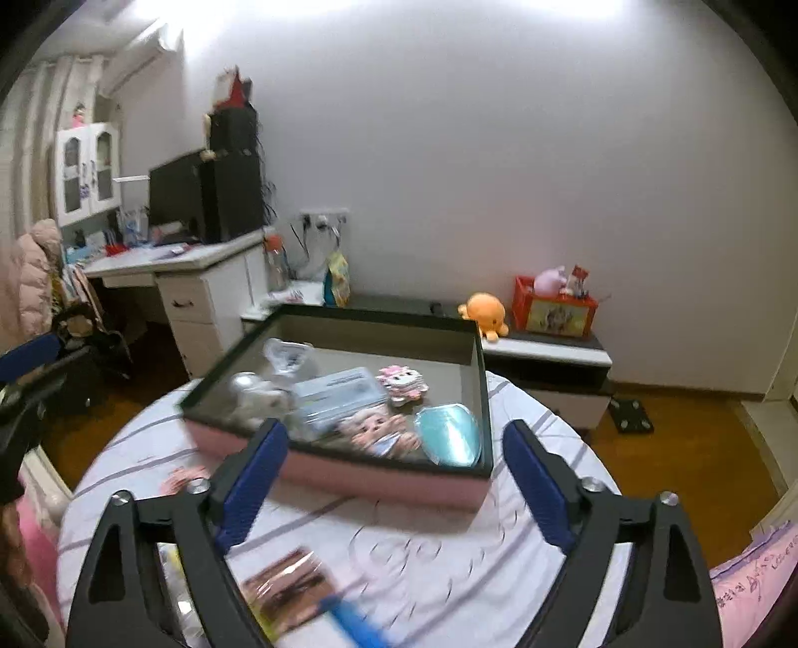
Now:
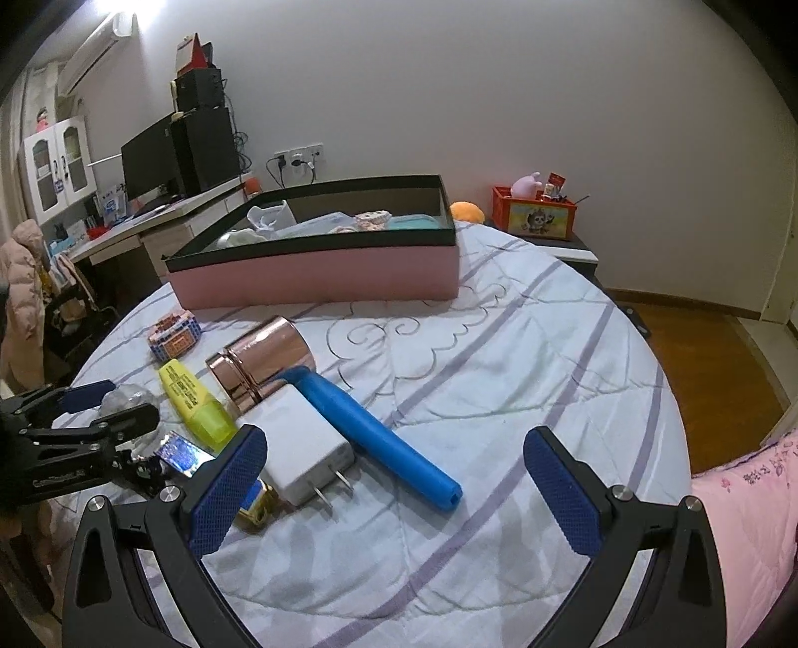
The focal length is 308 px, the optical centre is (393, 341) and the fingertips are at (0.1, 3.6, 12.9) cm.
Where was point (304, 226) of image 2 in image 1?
[327, 385]
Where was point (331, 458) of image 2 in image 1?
out of view
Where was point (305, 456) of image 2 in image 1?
out of view
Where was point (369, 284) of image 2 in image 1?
[394, 494]
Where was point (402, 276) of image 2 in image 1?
[431, 494]
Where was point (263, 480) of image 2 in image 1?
out of view
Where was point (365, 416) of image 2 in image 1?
[379, 641]
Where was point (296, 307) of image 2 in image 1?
[318, 498]
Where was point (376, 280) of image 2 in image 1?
[404, 494]
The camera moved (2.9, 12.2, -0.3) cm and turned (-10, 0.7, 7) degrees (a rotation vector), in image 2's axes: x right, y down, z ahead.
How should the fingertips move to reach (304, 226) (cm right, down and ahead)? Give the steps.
In image 1: (327, 385)
Lens distortion: too large to triangulate
Depth by eye ≈ 30.1 cm
Right of the camera ≈ -9.4 cm
Down from the camera ≈ -12.3 cm
From the fingertips = (right, down, depth) - fingertips = (-9.4, -12.3, 30.1) - (0.1, 3.6, 12.9) = (-9.5, -15.9, 17.2) cm
If I closed now, would that point be between the fingertips? no
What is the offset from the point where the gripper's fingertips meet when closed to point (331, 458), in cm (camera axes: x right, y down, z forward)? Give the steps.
In image 1: out of view, so can't triangulate
Depth by eye ≈ 12.5 cm
Right of the camera ≈ -2.7 cm
Down from the camera ≈ 5.1 cm
From the fingertips = (right, down, depth) - fingertips = (-2.7, 5.1, 12.5) - (0.1, 3.6, 12.9) = (-2.8, 1.5, -0.4) cm
If I closed now, would that point be between the fingertips? maybe
